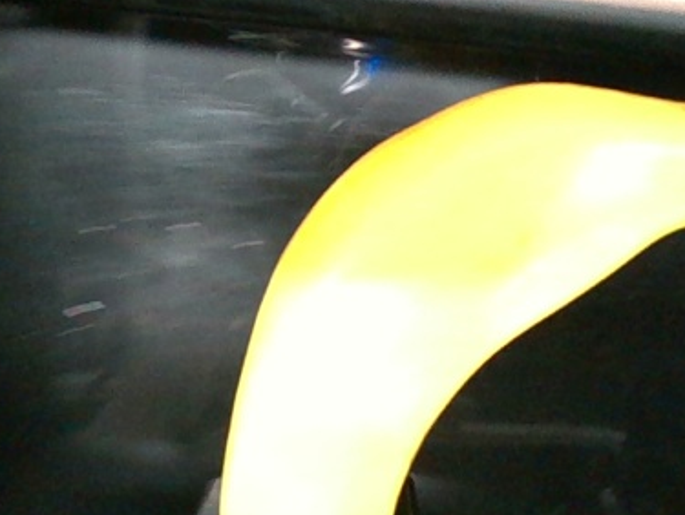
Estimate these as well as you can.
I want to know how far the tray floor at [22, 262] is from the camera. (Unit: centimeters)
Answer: 25.4 centimeters
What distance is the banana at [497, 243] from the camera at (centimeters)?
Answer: 9.7 centimeters
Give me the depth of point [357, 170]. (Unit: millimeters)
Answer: 108 millimeters
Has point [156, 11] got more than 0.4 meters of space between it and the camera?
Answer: no
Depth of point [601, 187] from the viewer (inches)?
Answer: 3.7 inches
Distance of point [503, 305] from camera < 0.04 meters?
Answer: no
